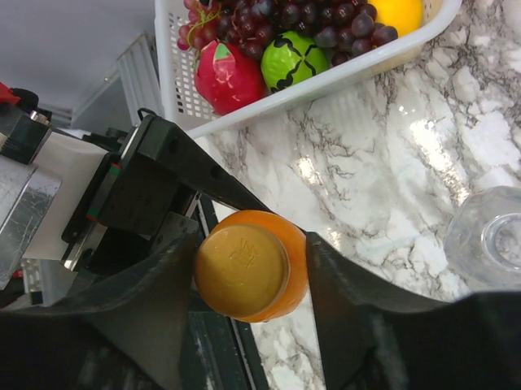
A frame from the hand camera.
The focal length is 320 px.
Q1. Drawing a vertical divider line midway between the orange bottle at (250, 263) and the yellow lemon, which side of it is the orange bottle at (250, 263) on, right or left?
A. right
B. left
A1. B.

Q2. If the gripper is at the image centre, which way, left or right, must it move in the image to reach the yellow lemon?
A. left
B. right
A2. B.

